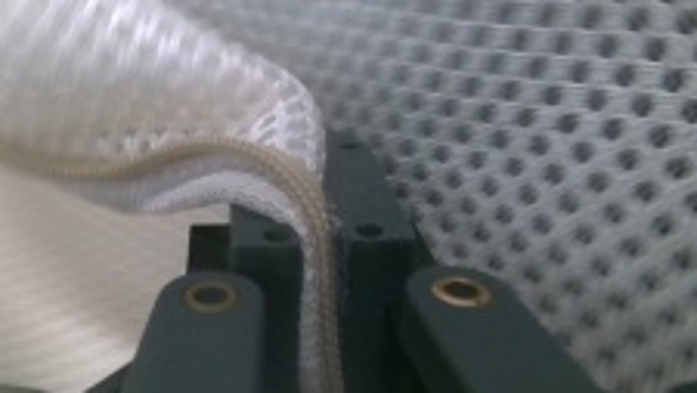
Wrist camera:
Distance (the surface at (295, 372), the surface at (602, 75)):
2 inches.
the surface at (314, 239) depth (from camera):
3 inches.
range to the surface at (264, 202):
4 inches.
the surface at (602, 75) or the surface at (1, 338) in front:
The surface at (602, 75).
